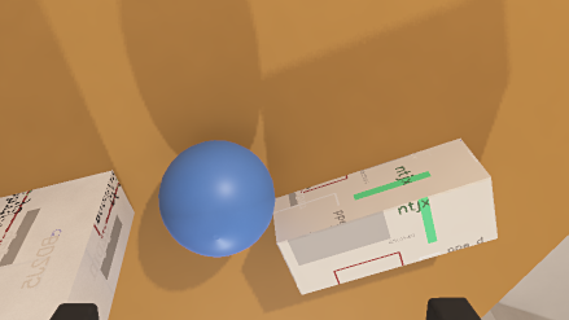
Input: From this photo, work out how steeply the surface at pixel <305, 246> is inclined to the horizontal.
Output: 0 degrees
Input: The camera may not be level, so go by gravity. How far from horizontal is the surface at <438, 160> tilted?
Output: 90 degrees
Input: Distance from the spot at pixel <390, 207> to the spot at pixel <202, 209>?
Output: 9.2 cm
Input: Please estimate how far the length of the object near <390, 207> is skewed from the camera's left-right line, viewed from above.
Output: 19 degrees
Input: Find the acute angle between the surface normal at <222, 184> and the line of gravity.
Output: 50 degrees
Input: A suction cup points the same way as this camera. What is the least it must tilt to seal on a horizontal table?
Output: 33 degrees
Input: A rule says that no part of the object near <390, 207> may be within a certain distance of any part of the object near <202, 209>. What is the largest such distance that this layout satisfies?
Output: 0.9 cm
